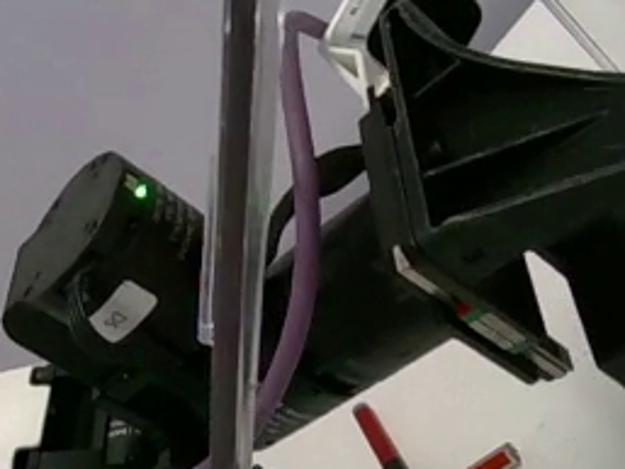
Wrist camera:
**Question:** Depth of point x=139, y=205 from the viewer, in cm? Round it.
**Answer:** 29 cm, roughly.

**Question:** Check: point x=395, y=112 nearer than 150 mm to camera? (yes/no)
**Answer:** No

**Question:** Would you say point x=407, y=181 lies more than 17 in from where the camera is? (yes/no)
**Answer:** No

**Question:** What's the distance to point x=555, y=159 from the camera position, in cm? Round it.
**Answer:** 25 cm from the camera.

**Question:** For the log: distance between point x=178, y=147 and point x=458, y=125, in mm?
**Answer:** Around 532 mm, point to point.

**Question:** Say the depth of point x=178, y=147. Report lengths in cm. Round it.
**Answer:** I'd say 79 cm.

